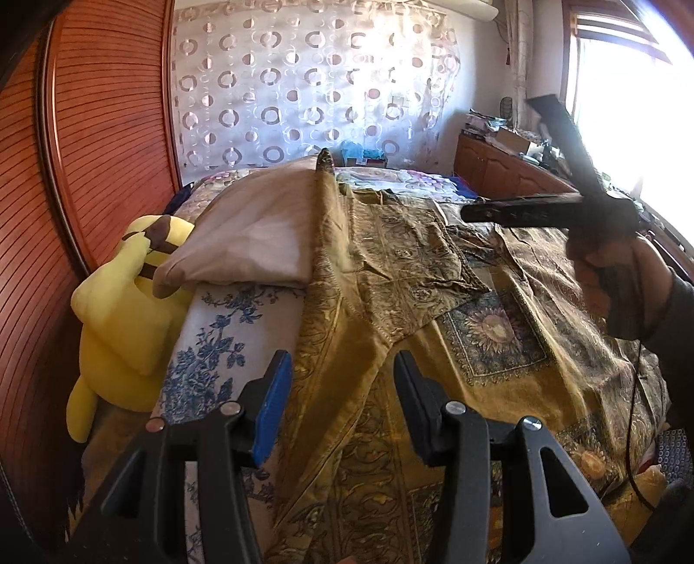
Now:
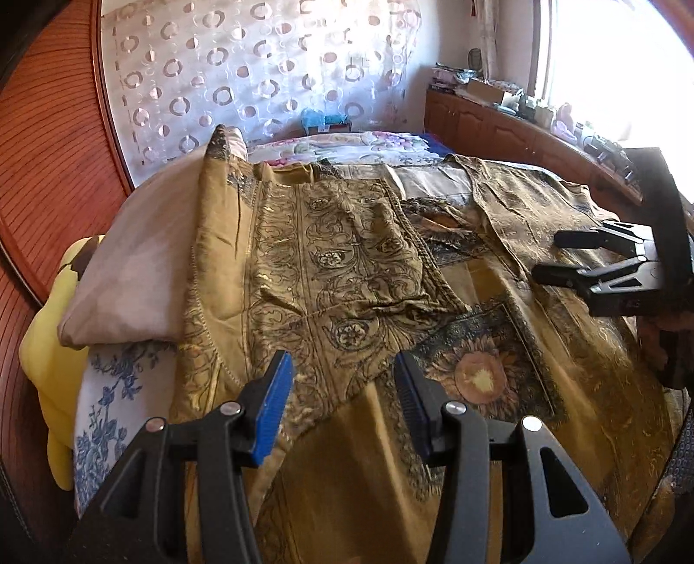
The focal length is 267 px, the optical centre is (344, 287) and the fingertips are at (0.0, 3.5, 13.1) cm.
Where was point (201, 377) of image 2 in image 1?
[331, 301]
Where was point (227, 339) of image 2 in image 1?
[346, 285]
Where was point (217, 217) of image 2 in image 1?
[334, 211]
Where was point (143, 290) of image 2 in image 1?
[274, 247]
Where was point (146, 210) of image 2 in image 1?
[263, 196]
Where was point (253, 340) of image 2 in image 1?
[362, 288]
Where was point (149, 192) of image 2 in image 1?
[259, 185]
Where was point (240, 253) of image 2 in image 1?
[344, 239]
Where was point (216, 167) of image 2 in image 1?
[330, 178]
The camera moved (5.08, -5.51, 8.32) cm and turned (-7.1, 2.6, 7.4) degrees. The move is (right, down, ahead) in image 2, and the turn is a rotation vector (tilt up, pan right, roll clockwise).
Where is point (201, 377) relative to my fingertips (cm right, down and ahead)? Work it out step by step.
In image 1: (331, 301)
Lens distortion: too large to triangulate
Depth ~ 11.3 cm
Right of the camera ~ -7.1 cm
Down from the camera ~ 4.4 cm
From the fingertips = (right, down, depth) - fingertips = (-7.1, 4.4, 11.3) - (0.0, 3.5, 13.1) = (-7.1, 0.9, -1.8) cm
Between the fingers? no
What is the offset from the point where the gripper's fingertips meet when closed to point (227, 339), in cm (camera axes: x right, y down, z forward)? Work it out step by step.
In image 1: (346, 285)
Lens distortion: too large to triangulate
Depth ~ 12.8 cm
Right of the camera ~ -6.1 cm
Down from the camera ~ 2.7 cm
From the fingertips = (right, down, depth) - fingertips = (-6.1, 2.7, 12.8) - (0.0, 3.5, 13.1) = (-6.1, -0.8, -0.3) cm
Between the fingers? no
